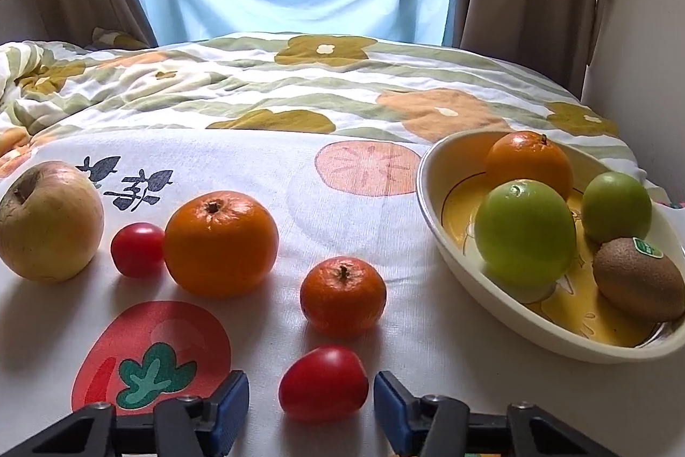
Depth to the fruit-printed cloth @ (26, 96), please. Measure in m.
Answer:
It's 0.82 m away.
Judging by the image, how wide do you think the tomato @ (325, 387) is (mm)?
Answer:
35 mm
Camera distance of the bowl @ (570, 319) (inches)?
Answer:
The camera is 7 in from the bowl @ (570, 319).
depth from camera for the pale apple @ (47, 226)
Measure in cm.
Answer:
Maybe 18 cm.
